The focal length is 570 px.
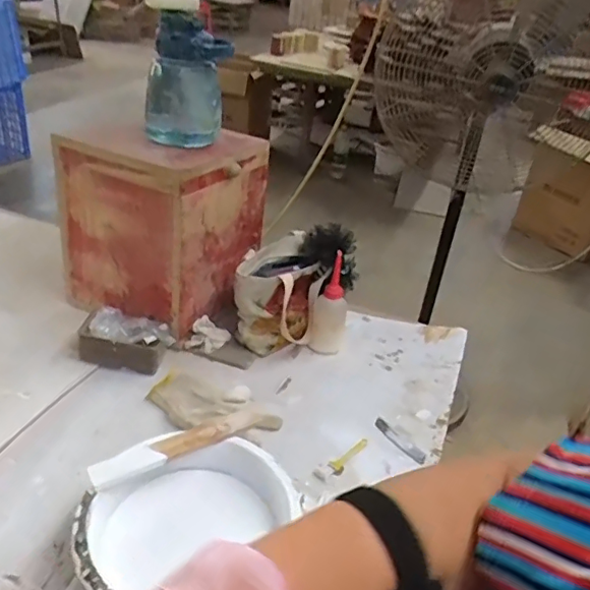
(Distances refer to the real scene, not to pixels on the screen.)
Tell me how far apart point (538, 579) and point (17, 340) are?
0.84 m

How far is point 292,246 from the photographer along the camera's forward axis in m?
1.01

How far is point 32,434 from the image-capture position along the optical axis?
0.74 metres

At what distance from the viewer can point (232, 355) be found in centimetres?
94.5

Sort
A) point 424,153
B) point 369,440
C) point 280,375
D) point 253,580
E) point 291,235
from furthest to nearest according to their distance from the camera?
point 424,153, point 291,235, point 280,375, point 369,440, point 253,580

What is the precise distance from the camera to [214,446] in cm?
65.3

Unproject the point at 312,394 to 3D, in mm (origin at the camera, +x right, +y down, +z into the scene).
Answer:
(28, 154, 883)

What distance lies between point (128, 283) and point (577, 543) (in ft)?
2.65

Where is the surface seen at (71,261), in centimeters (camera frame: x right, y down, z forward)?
(-38.1, -5.6, 97.0)

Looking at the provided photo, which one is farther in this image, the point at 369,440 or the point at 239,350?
the point at 239,350

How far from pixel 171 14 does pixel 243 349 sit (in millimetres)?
532

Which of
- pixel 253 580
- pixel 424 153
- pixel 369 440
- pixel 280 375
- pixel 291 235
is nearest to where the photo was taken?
pixel 253 580

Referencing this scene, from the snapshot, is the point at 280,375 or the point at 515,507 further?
the point at 280,375

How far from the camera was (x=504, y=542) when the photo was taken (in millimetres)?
270

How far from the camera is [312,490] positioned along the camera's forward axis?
0.73 metres

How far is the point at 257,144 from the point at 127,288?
324 millimetres

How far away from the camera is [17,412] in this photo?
2.506 feet

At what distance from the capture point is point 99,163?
2.838 feet

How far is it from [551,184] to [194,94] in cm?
208.0

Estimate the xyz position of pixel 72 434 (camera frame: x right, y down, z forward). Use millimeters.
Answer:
(-295, 186, 755)

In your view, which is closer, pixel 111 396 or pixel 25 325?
pixel 111 396

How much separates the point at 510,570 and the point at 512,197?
8.369 ft

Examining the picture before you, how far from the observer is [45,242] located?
1.26 meters
